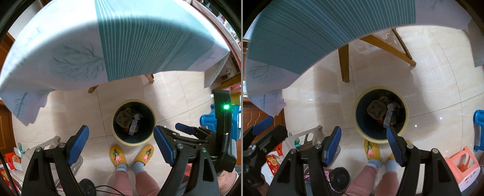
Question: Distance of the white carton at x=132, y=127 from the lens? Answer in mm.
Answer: The depth is 595mm.

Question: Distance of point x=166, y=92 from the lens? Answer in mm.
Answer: The depth is 720mm.

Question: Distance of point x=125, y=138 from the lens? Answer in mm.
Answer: The depth is 507mm.

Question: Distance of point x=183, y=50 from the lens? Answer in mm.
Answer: The depth is 118mm.

